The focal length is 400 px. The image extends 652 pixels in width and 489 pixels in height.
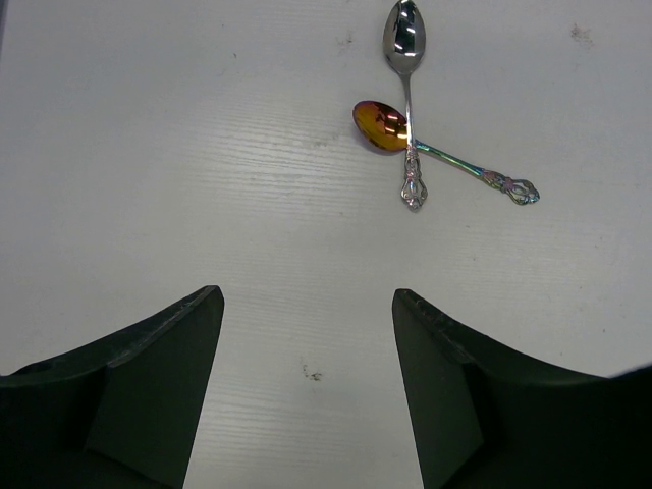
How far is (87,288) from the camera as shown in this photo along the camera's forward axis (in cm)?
31.2

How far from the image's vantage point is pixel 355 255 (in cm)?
31.5

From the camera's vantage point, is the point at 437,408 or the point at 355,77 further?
the point at 355,77

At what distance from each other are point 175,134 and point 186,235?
0.270ft

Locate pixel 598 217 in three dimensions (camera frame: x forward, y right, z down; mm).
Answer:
(318, 223, -27)

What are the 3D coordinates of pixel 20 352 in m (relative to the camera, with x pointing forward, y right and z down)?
(0.309, -0.237, 0.080)

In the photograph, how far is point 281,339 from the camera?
0.311 meters

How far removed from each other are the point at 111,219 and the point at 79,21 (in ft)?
0.550

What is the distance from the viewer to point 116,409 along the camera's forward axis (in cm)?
7.5

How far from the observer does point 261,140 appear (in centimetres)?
32.0

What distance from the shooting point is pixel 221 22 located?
32.6 centimetres

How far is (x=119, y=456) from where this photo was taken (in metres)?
0.076

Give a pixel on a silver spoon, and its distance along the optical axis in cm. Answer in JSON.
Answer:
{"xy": [404, 51], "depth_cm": 31.1}

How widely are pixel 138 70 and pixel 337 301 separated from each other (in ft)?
0.814

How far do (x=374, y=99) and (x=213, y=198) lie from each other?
152 millimetres

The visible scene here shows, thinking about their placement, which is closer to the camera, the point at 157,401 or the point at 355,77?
the point at 157,401

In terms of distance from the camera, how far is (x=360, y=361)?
310 millimetres

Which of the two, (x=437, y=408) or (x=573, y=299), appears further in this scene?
(x=573, y=299)
